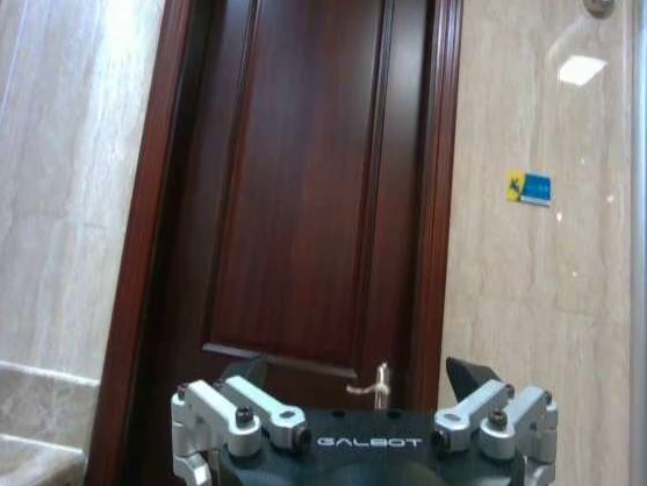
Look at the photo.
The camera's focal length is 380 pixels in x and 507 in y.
What distance separates the spot at x=170, y=194 from the camera?
991 millimeters
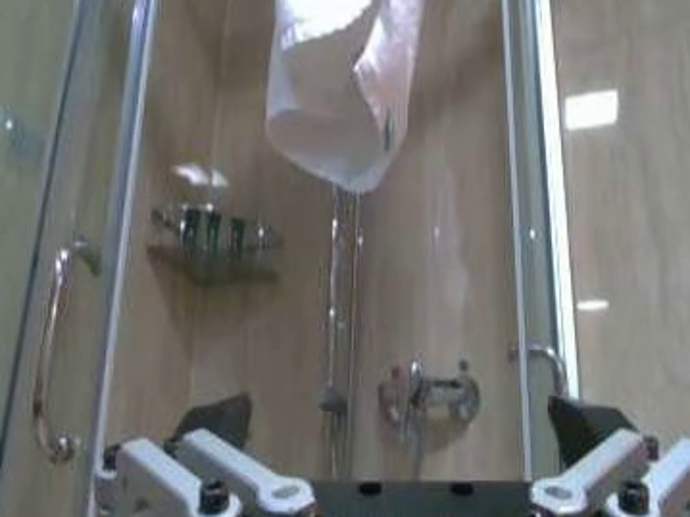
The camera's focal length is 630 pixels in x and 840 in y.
What distance separates the spot at x=341, y=464 from the camera?
1314 millimeters
